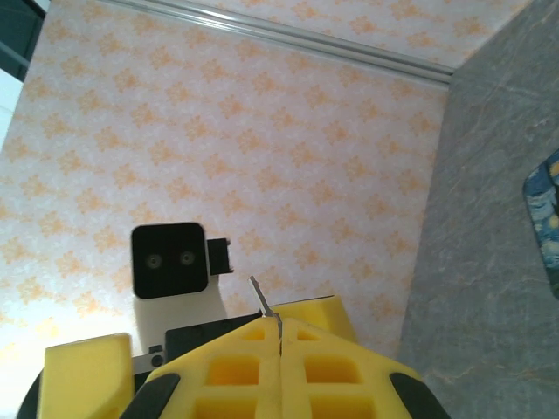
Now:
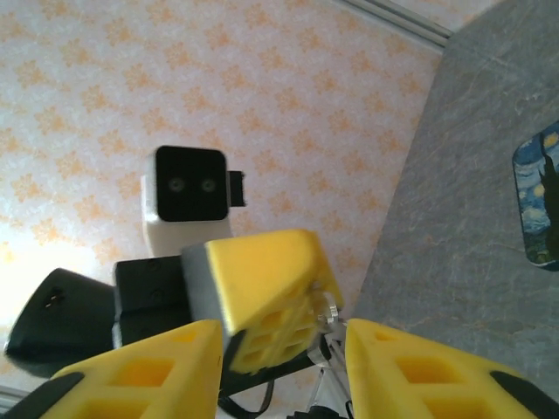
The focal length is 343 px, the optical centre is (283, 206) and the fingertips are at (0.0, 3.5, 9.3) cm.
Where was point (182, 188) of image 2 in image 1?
[160, 263]
